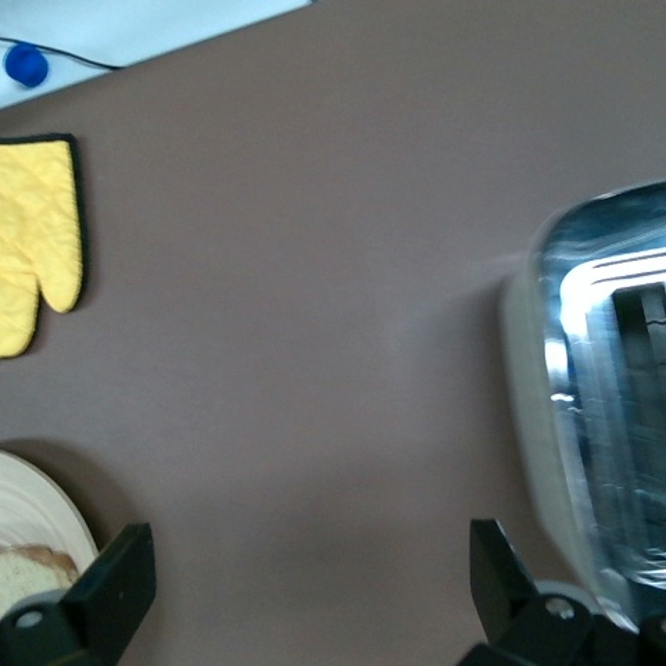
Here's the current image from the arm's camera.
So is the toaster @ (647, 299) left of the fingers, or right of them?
right
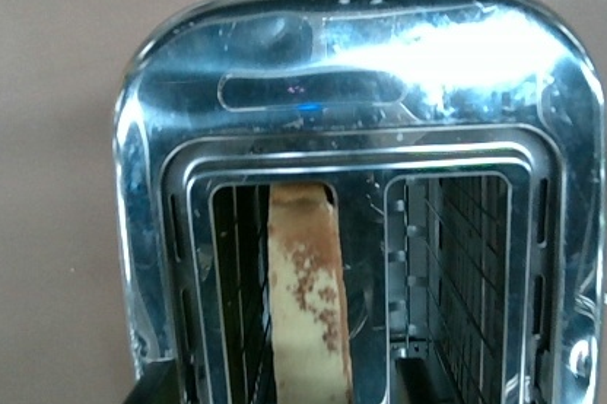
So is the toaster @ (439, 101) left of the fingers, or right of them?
right
